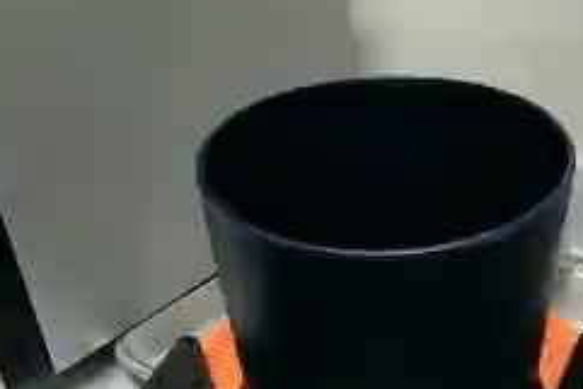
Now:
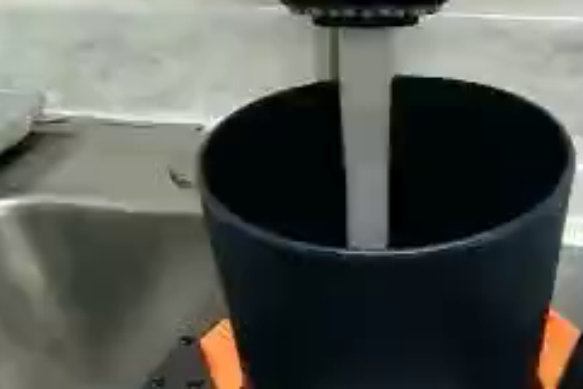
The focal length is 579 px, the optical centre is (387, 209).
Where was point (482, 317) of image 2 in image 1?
on the gripper
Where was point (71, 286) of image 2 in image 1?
out of view
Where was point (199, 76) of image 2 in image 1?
out of view
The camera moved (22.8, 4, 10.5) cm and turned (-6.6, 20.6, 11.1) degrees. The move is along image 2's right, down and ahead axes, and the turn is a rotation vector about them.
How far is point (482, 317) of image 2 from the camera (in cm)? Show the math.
Match in image 1: it moves with the camera, so can't triangulate
Depth by eye: about 9.7 cm
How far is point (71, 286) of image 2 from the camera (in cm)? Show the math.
Match in image 1: out of view, so can't triangulate
Depth by eye: about 39.9 cm
